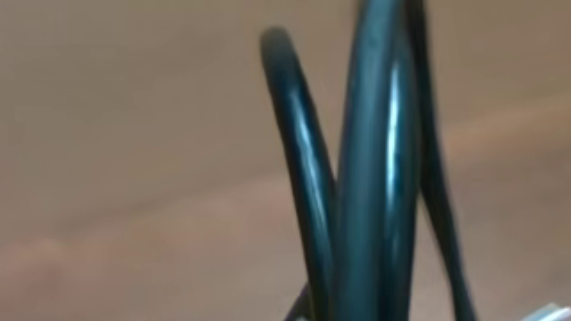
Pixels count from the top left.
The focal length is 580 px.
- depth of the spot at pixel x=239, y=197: 73.8 cm.
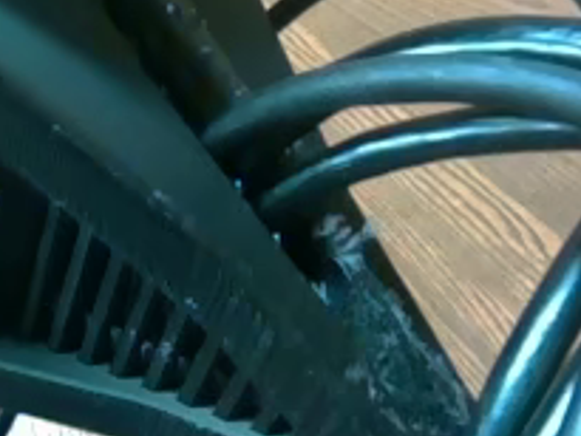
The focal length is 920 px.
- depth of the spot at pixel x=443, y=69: 9.0 cm.
